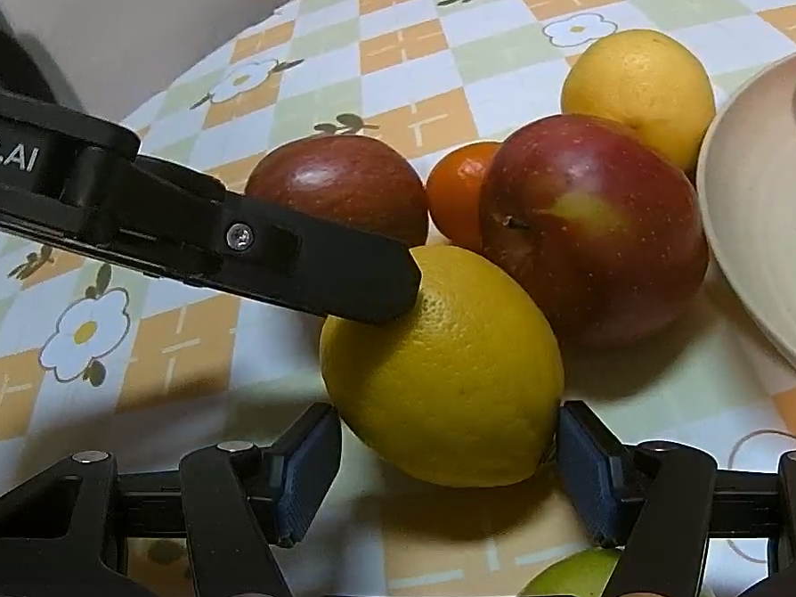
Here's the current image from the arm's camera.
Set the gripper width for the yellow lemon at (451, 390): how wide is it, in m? Just about 0.047m.
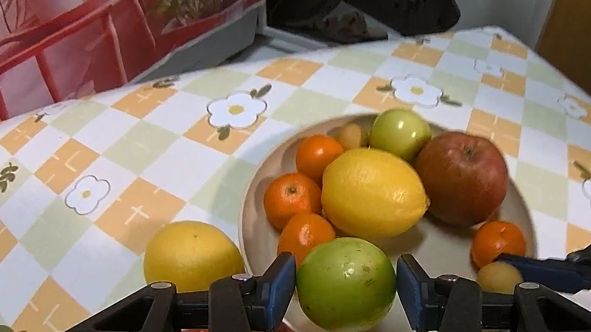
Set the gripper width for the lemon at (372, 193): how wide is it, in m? Just about 0.061m.
